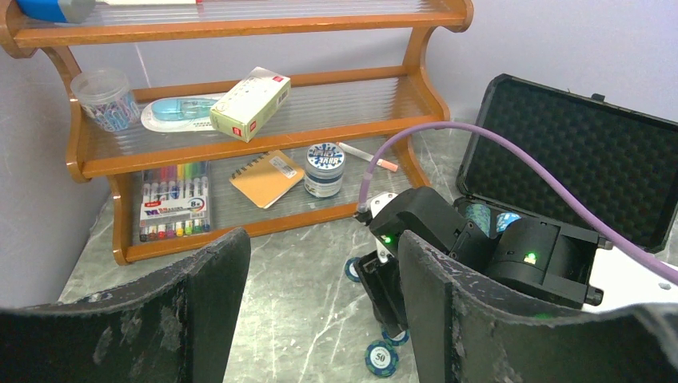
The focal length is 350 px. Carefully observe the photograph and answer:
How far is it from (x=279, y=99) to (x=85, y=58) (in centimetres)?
28.1

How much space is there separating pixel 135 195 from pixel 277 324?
0.978ft

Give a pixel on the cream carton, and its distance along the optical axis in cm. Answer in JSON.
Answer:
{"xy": [250, 104], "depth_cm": 43.7}

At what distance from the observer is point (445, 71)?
688 mm

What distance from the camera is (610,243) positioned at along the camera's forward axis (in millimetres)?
245

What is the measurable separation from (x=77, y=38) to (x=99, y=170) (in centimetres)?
14.1

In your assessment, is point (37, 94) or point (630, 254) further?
point (37, 94)

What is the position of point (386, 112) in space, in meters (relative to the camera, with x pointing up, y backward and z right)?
(0.123, -0.520, 0.073)

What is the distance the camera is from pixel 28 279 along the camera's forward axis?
0.425m

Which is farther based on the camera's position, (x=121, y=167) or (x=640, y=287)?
(x=121, y=167)

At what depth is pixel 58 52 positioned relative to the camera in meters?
0.381

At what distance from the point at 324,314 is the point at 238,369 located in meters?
0.127

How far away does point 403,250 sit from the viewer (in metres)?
0.135

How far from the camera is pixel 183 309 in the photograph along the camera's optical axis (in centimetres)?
8.4

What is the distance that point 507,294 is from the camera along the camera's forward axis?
0.079m

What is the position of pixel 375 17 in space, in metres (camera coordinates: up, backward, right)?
(0.207, -0.404, 0.044)

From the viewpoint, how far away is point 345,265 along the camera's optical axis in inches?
20.71

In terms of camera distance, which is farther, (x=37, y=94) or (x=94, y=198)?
(x=94, y=198)
